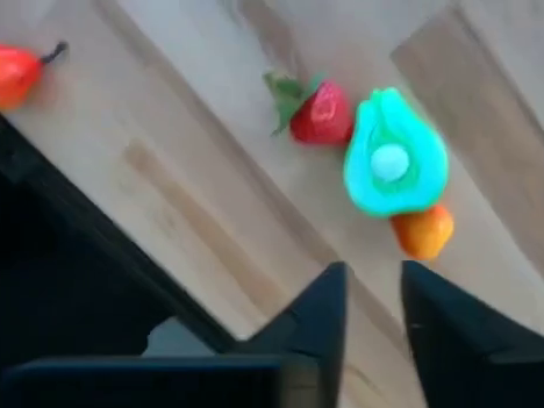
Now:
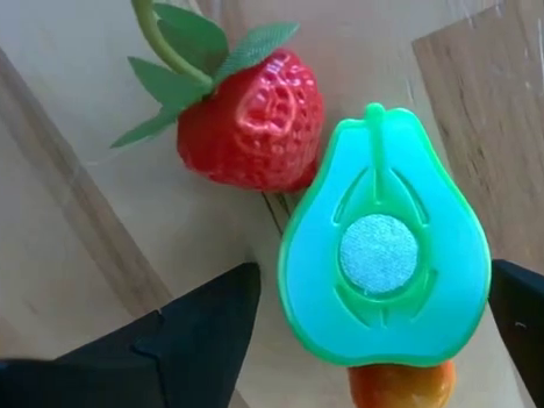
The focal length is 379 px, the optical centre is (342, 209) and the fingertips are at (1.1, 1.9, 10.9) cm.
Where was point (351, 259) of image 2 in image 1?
[376, 167]
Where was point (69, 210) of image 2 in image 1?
[247, 178]
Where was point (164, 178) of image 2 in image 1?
[287, 151]
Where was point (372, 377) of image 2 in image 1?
[401, 221]
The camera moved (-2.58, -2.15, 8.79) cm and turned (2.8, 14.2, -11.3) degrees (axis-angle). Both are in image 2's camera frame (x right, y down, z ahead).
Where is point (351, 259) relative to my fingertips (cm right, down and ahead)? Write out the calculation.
In image 1: (376, 167)
Lens distortion: small
Without the rotation = (376, 167) rotated by (-2.8, -14.2, 11.3) degrees = (288, 184)
Parallax in y = 184 - 259 = -75 px
Pixels from centre = 184 - 209 = -25 px
Depth = (focal length * move down - pixels from centre * move ahead) / parallax = (379 * (-2.15) - (-25) * 8.79) / (-75) = (-814.85 - (-219.75)) / (-75) = -595.1 / (-75) = 7.9 cm
Right of the camera = (x - centre x) * depth / focal length = (351 - 342) * 7.9 / 379 = 0.2 cm
Down from the camera = (y - centre y) * depth / focal length = (259 - 209) * 7.9 / 379 = 1.0 cm
From the fingertips = (right, down, depth) - fingertips = (0.2, 1.0, 7.9) - (1.1, 1.9, 10.9) = (-0.9, -0.9, -3.0) cm
Would closing now pinch that exact spot? maybe
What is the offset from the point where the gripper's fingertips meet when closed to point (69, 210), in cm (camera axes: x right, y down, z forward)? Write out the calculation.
In image 1: (247, 178)
Lens distortion: small
Without the rotation = (247, 178) rotated by (-2.8, -14.2, 11.3) degrees = (147, 165)
Parallax in x = 147 - 69 = 78 px
Pixels from centre = 147 - 342 = -195 px
Depth = (focal length * move right - pixels from centre * move ahead) / parallax = (379 * (-2.58) - (-195) * 8.79) / 78 = (-977.82 - (-1714.05)) / 78 = 736.23 / 78 = 9.4 cm
Right of the camera = (x - centre x) * depth / focal length = (69 - 342) * 9.4 / 379 = -6.8 cm
Down from the camera = (y - centre y) * depth / focal length = (210 - 209) * 9.4 / 379 = 0.0 cm
From the fingertips = (right, down, depth) - fingertips = (-6.8, 0.0, 9.4) - (1.1, 1.9, 10.9) = (-7.9, -1.9, -1.5) cm
Would closing now pinch that exact spot? no
